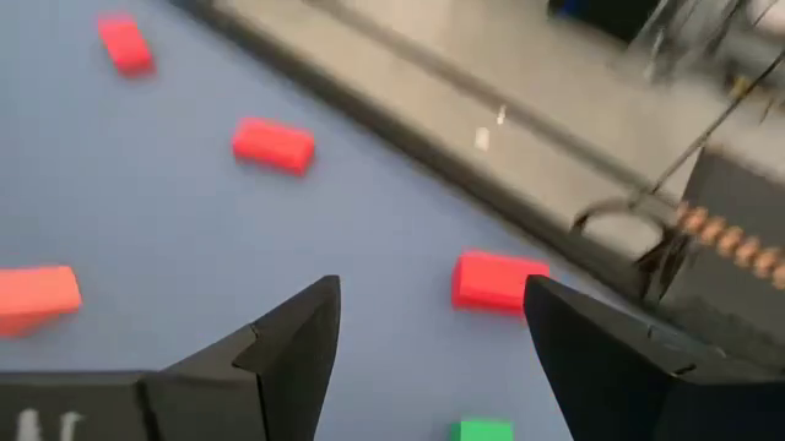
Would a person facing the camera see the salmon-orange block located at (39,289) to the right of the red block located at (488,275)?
Yes.
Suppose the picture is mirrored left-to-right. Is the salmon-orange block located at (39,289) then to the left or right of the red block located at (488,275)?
Right.
